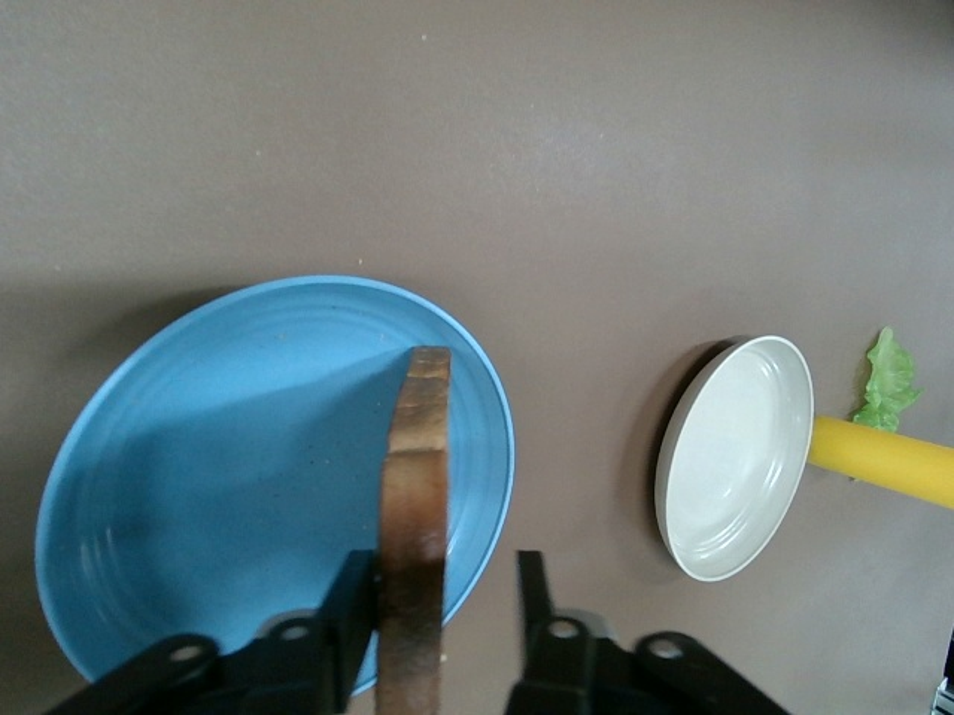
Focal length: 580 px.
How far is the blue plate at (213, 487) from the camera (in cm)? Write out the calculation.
Actual size ~ 19.4 cm
Edges: (42, 504), (511, 424)
Apparent size = sqrt((511 - 42)**2 + (504 - 424)**2) = 476 px
Distance = focal length * actual size / apparent size = 580 * 19.4 / 476 = 23.6 cm
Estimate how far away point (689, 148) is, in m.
0.374
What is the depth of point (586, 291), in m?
0.346
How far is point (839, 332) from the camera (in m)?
0.555
